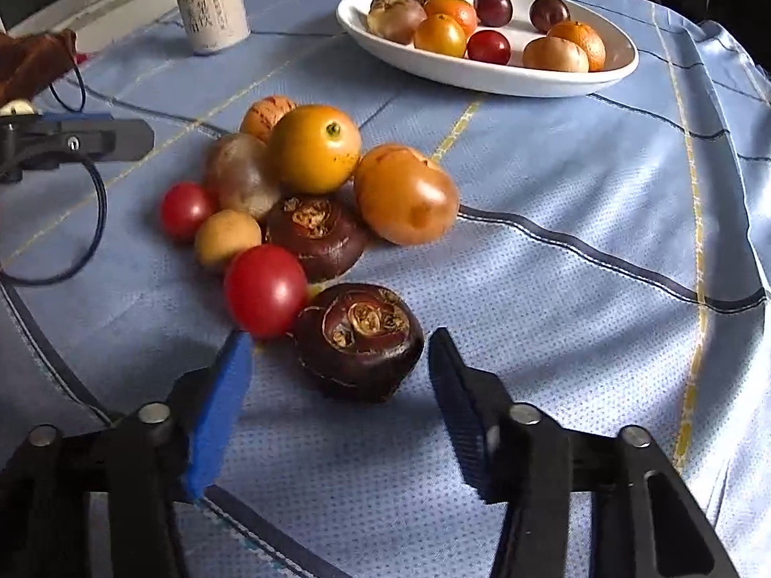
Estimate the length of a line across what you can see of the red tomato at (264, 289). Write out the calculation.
Actual size ≈ 3.0 cm
Opposite edges: (226, 265), (299, 312)
Size in pixels = √((299 − 226)² + (312 − 265)²) = 87 px
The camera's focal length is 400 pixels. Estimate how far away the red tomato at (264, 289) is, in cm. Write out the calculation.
Distance from the camera = focal length × actual size ÷ size in pixels = 400 × 3.0 ÷ 87 = 13.8 cm
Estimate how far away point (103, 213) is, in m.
0.203
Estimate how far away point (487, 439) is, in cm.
6.9
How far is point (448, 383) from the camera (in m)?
0.097
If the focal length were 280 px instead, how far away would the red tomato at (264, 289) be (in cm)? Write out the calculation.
Distance from the camera = focal length × actual size ÷ size in pixels = 280 × 3.0 ÷ 87 = 9.7 cm
